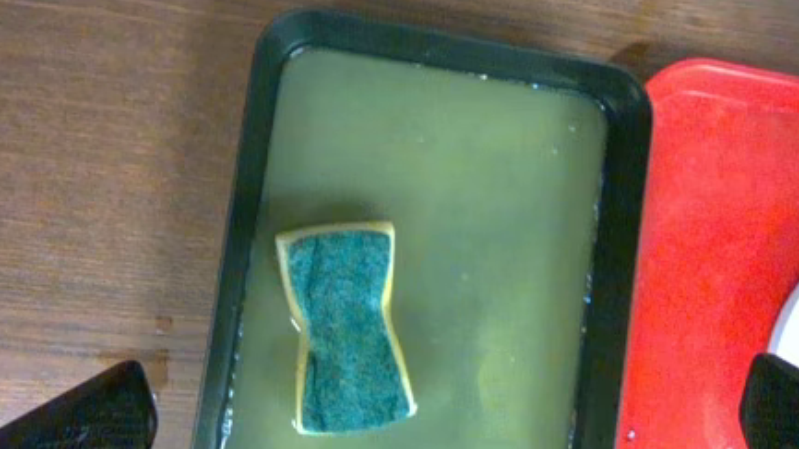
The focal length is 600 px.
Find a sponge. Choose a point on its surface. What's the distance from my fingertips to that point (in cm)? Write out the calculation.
Where the fingertips would meet: pixel (446, 393), depth ≈ 9.5 cm
Sponge: pixel (353, 394), depth ≈ 26.7 cm
Forward = object depth - fingertip depth = 26.7 - 9.5 = 17.2 cm
Right of the fingertips ≈ -4.3 cm
Down from the fingertips ≈ 6.2 cm
Total distance = √(forward² + right² + down²) = √(17.2² + (-4.3)² + 6.2²) = 18.8 cm
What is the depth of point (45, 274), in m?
0.279
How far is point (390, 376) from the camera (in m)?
0.274
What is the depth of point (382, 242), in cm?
27.4
